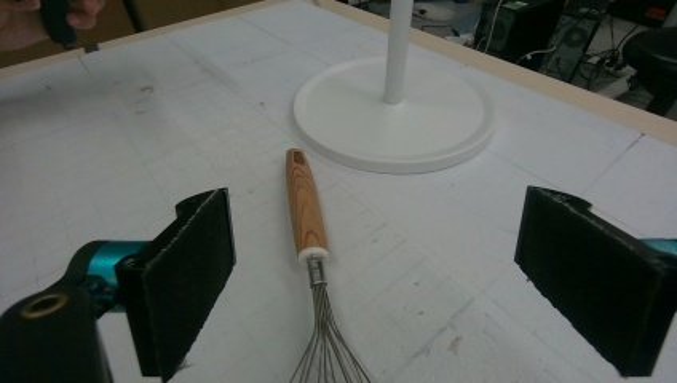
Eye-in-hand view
distance the stand at column 395, row 115 and the whisk at column 310, row 232 16.4 centimeters
What's the distance from my viewpoint to the spot at column 332, row 267? 22.7 centimeters
Where along the depth axis is the stand at column 395, row 115, counting from the camera? 33.3 centimeters
What's the z-distance of the whisk at column 310, row 232 from the camera? 22.4 centimeters
Give me the range from the camera to the spot at column 489, row 85. 39.4 centimeters
